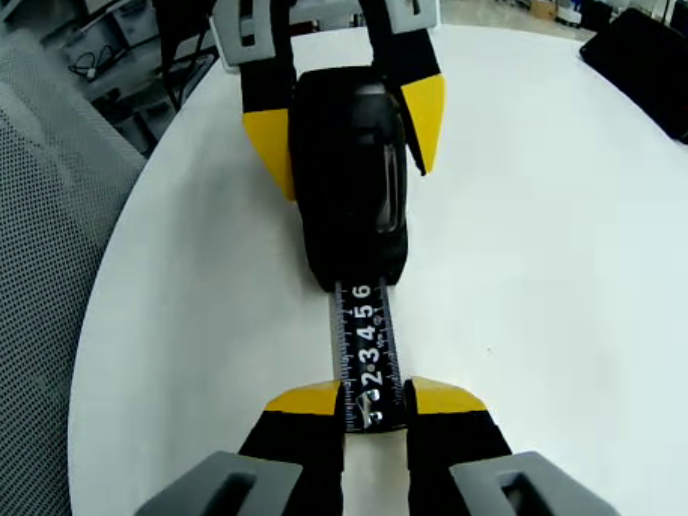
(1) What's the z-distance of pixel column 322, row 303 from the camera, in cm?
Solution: 15.4 cm.
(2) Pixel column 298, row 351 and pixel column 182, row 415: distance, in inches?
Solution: Around 2.7 in, point to point.
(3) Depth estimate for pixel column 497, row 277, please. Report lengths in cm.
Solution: Its depth is about 14.9 cm.
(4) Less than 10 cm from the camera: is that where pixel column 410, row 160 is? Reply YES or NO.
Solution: NO.
